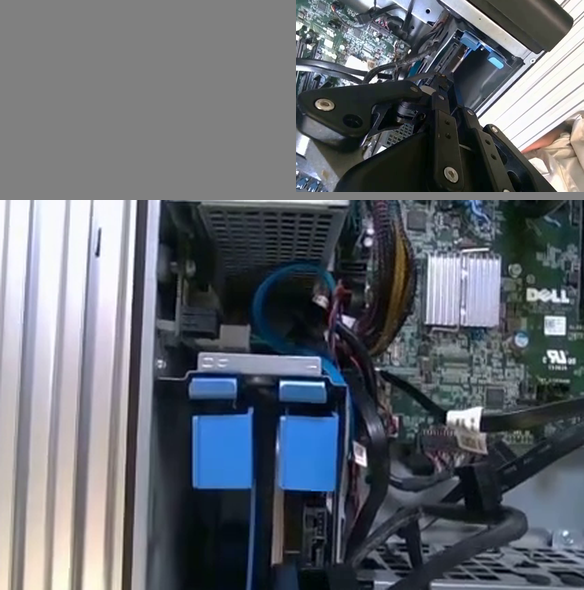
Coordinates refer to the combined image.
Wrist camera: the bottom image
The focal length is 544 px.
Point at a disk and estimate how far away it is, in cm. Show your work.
Location: (242, 435)
Edges: (221, 414), (221, 488)
Size in the image = 488 − 414 = 74 px
True size ≈ 2.6 cm
Distance from the camera = focal length × true size ÷ size in the image = 544 × 2.6 ÷ 74 = 19.1 cm
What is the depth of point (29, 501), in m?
0.35
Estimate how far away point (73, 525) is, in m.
0.35
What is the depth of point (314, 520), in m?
0.20
